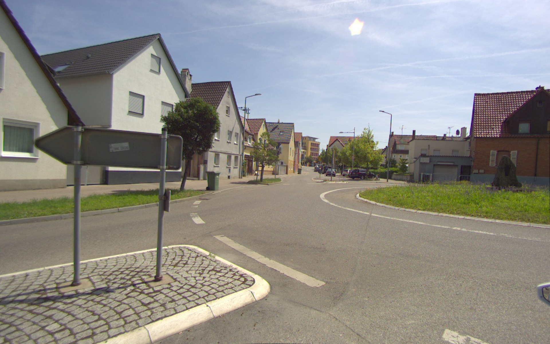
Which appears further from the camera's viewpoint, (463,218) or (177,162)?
(463,218)

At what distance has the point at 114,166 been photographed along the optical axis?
10.5 ft

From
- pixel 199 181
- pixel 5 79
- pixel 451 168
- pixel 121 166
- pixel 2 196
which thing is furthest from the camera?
pixel 451 168

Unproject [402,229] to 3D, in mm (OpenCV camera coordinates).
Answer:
(3095, 1318, 6989)

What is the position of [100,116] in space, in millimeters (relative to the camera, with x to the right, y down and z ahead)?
(-9799, -3084, 15691)

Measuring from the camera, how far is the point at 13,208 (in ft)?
25.1

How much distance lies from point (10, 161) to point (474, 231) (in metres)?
16.3

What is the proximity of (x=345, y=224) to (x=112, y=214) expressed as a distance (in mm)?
6461

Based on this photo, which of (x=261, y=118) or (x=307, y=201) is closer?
(x=307, y=201)

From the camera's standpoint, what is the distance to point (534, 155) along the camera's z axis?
2605 cm

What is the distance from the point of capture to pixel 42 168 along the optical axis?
12427mm

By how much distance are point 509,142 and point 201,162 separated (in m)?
28.8

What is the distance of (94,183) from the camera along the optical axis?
15.1m

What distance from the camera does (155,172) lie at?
3.27m

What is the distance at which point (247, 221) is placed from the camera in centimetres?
751

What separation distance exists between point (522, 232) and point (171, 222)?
8640 millimetres

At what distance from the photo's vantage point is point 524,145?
26.4 meters

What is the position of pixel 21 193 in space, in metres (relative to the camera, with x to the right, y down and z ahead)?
(-9.64, 0.72, 10.66)

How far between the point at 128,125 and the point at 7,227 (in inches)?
454

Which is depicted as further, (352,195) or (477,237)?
(352,195)

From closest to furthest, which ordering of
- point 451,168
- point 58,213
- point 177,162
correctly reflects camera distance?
point 177,162 < point 58,213 < point 451,168

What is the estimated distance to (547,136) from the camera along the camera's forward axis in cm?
2552

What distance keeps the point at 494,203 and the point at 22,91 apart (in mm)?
18839
